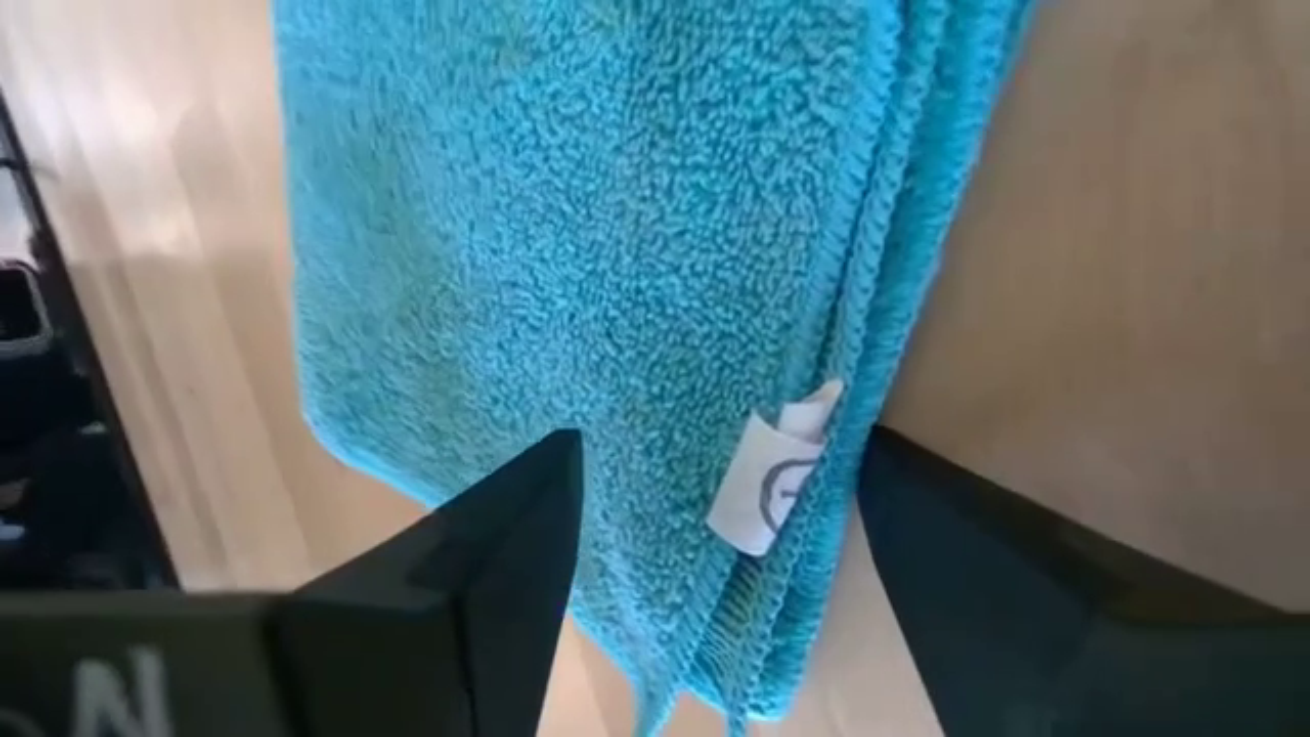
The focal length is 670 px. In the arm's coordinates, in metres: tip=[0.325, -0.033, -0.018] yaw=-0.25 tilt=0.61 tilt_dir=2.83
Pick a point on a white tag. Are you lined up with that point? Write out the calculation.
White tag: pixel (774, 482)
Spot straight below the gripper: (715, 481)
Error right in the picture ≈ 0.015 m
Error up in the picture ≈ 0.008 m
Picture right, in the arm's axes = (cos(yaw), sin(yaw)) = (cos(-0.25), sin(-0.25)) = (0.969, -0.247)
Picture up, in the arm's axes = (-sin(yaw), cos(yaw)) = (0.247, 0.969)
Move = error right · picture right + error up · picture up = 0.015 · (0.969, -0.247) + 0.008 · (0.247, 0.969) = (0.017, 0.004) m
New position = tip + move = (0.325, -0.033) + (0.017, 0.004) = (0.342, -0.029) m
Length of the move = √(0.017² + 0.004²) = 0.017 m
Lined up (within 0.02 m)? 0.017 < 0.02, so yes
